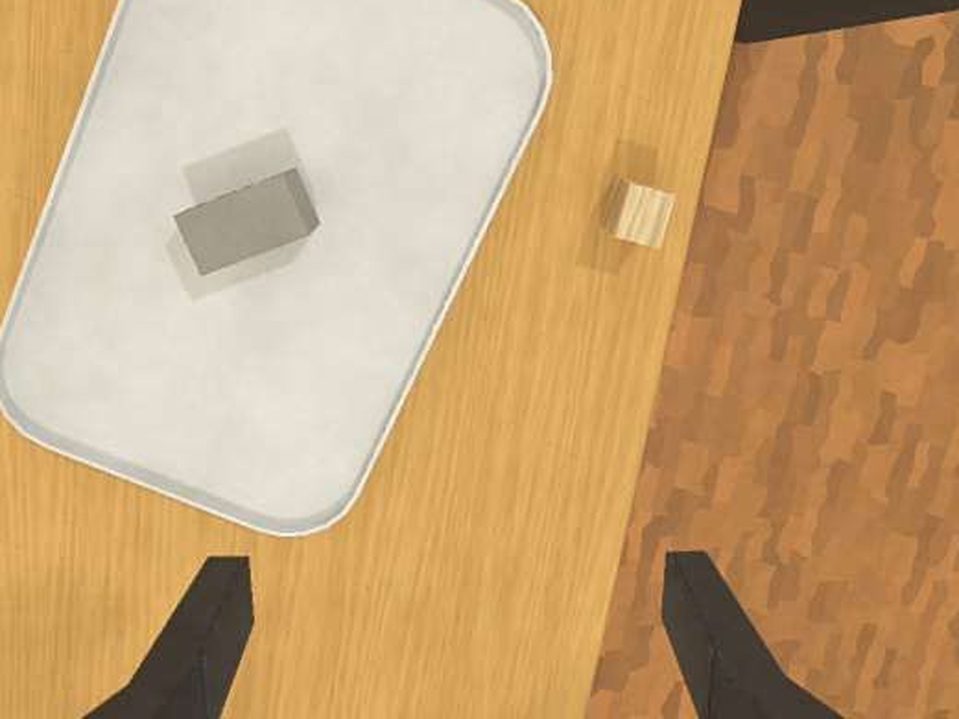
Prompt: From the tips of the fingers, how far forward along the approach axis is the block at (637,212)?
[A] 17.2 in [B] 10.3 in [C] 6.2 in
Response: [B] 10.3 in

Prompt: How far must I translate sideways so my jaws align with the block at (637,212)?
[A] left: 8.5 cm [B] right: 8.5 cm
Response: [B] right: 8.5 cm

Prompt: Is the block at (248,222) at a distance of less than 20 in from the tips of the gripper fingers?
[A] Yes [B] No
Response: [A] Yes

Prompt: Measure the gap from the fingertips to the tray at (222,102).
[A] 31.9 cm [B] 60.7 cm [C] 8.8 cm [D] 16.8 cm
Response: [A] 31.9 cm

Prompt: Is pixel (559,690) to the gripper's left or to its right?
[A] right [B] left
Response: [A] right

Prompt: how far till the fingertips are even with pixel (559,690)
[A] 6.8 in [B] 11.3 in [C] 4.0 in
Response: [B] 11.3 in

